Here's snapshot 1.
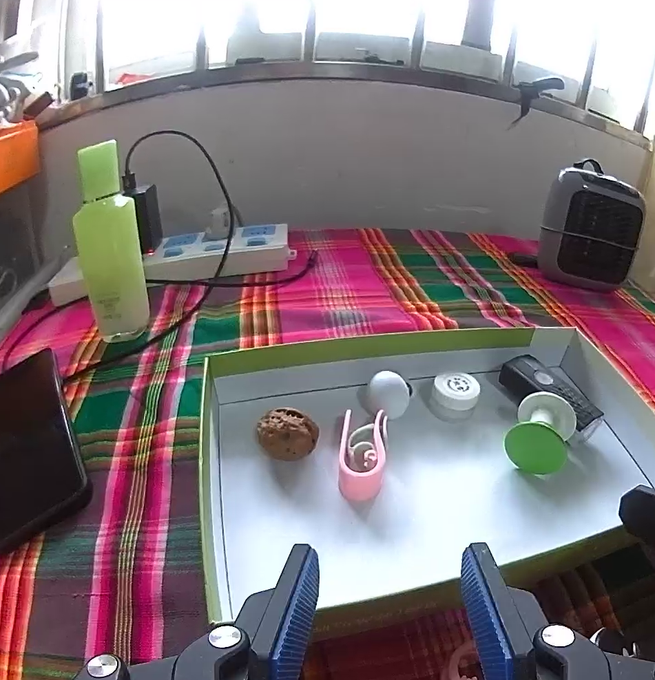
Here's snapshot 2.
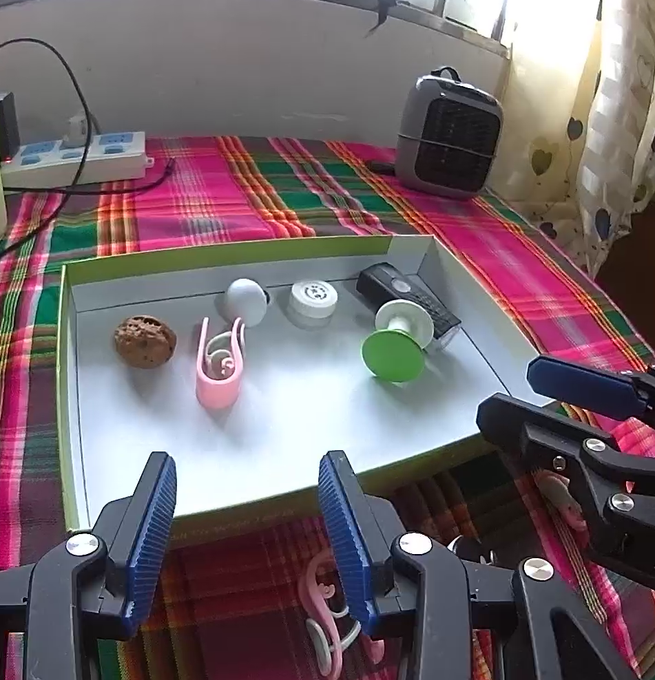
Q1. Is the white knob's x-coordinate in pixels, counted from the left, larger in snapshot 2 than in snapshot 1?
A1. no

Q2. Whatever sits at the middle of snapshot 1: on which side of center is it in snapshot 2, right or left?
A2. left

